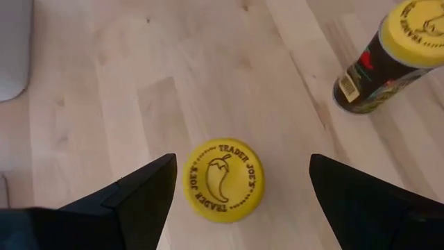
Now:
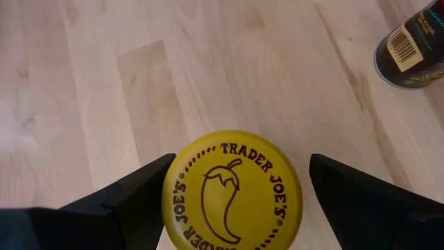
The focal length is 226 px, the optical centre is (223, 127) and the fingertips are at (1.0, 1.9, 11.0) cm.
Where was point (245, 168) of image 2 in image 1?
[232, 159]
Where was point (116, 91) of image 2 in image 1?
[135, 114]
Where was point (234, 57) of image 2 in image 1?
[228, 90]
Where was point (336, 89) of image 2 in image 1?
[304, 113]
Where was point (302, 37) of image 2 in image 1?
[279, 75]
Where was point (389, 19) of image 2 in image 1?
[342, 63]
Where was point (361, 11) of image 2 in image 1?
[322, 56]
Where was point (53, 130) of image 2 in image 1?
[82, 145]
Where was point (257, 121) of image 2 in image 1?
[244, 135]
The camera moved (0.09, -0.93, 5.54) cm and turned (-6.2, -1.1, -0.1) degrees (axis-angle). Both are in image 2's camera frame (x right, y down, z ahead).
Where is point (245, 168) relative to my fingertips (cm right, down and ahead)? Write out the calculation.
In image 1: (232, 159)
Lens distortion: small
Corrected for the turn = (232, 159) rotated by (6.2, 1.1, 0.1) degrees = (236, 134)
Parallax in y = 134 − 168 = -34 px
Pixels from centre = 134 − 127 = 7 px
Depth = (focal length × move down − pixels from centre × move ahead) / parallax = (226 × (-0.93) − 7 × 5.54) / (-34) = (-210.18 − 38.78) / (-34) = -248.96 / (-34) = 7.3 cm
Right of the camera = (x − centre x) × depth / focal length = (245 − 223) × 7.3 / 226 = 0.7 cm
Down from the camera = (y − centre y) × depth / focal length = (168 − 127) × 7.3 / 226 = 1.3 cm
Offset = (right, down, depth) − fingertips = (0.7, 1.3, 7.3) − (1.0, 1.9, 11.0) = (-0.3, -0.6, -3.7) cm
Between the fingers? maybe
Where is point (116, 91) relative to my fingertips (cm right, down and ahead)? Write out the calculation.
In image 1: (135, 114)
Lens distortion: small
Corrected for the turn = (135, 114) rotated by (6.2, 1.1, 0.1) degrees = (139, 89)
Parallax in x = 139 − 116 = 23 px
Pixels from centre = 139 − 223 = -84 px
Depth = (focal length × move right − pixels from centre × move ahead) / parallax = (226 × 0.09 − (-84) × 5.54) / 23 = (20.34 − (-465.36)) / 23 = 485.7 / 23 = 21.1 cm
Right of the camera = (x − centre x) × depth / focal length = (116 − 223) × 21.1 / 226 = -10.0 cm
Down from the camera = (y − centre y) × depth / focal length = (91 − 127) × 21.1 / 226 = -3.4 cm
Offset = (right, down, depth) − fingertips = (-10.0, -3.4, 21.1) − (1.0, 1.9, 11.0) = (-11.0, -5.3, 10.1) cm
Between the fingers? no
